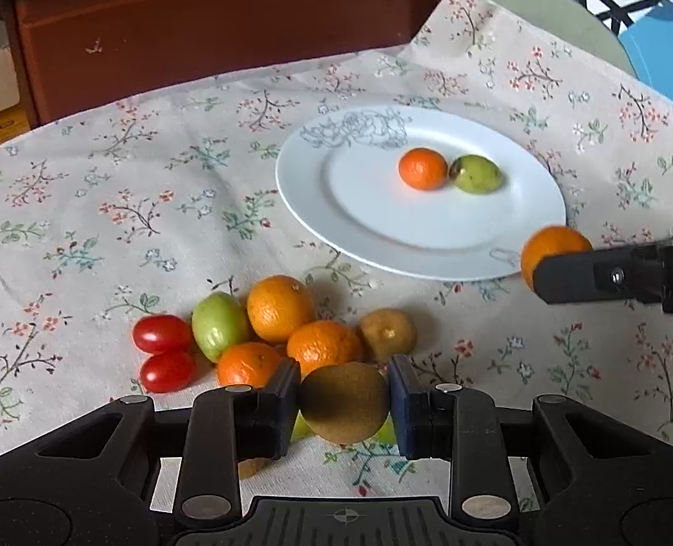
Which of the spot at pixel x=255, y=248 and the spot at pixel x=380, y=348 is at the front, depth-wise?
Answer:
The spot at pixel x=380, y=348
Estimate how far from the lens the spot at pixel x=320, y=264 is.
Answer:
11.0 in
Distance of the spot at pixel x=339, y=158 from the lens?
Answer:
13.7 in
